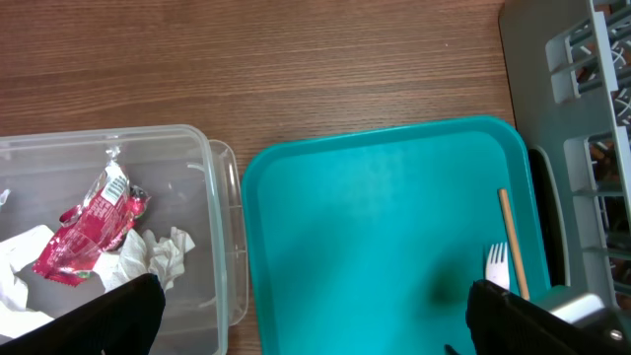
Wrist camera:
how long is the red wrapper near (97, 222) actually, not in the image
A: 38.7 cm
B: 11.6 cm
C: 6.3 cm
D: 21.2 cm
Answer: B
